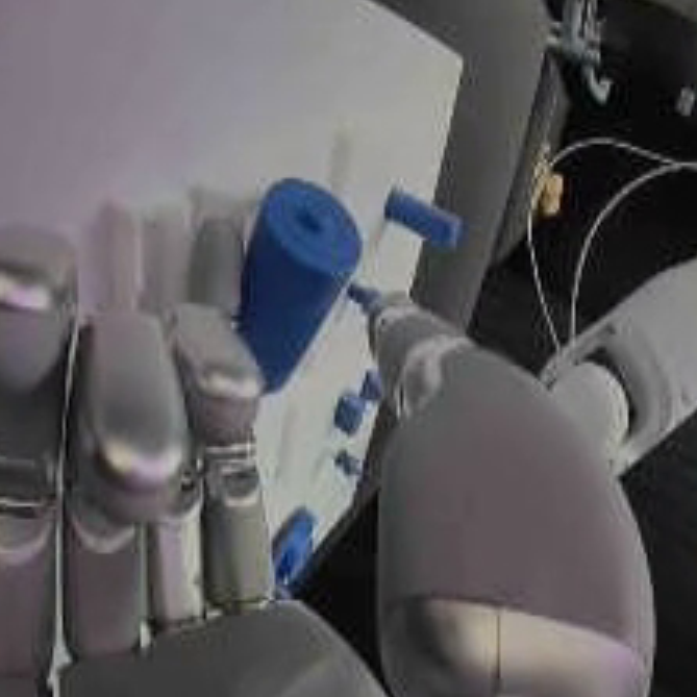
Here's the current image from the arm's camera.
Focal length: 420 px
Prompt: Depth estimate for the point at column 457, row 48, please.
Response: Its depth is about 28.8 centimetres.

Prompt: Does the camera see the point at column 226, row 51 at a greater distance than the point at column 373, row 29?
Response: no

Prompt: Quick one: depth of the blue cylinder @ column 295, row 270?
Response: Its depth is about 13.0 centimetres.

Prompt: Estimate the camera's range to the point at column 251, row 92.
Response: About 13.4 centimetres.

